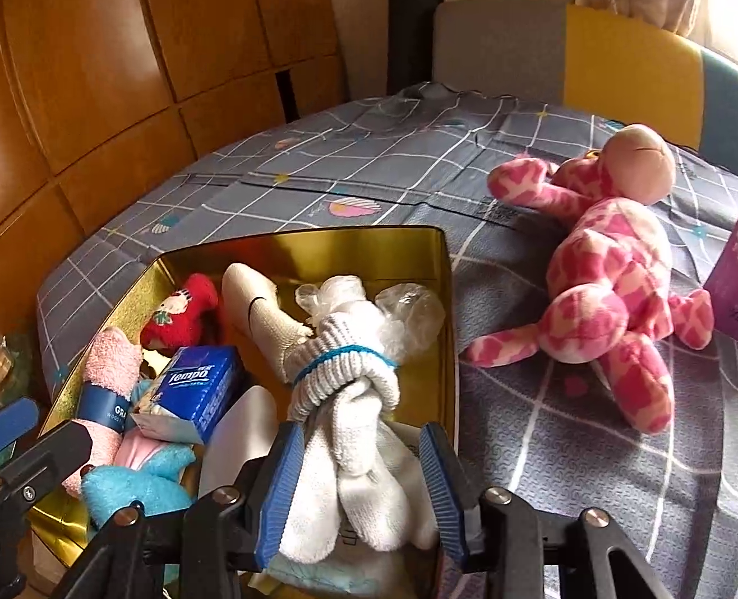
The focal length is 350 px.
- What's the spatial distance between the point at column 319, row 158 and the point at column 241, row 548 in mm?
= 578
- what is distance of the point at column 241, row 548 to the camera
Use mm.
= 55
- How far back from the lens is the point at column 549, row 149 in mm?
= 475
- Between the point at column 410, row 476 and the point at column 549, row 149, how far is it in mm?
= 550
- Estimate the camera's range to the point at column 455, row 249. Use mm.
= 301
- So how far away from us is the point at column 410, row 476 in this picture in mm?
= 132
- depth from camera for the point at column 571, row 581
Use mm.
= 48
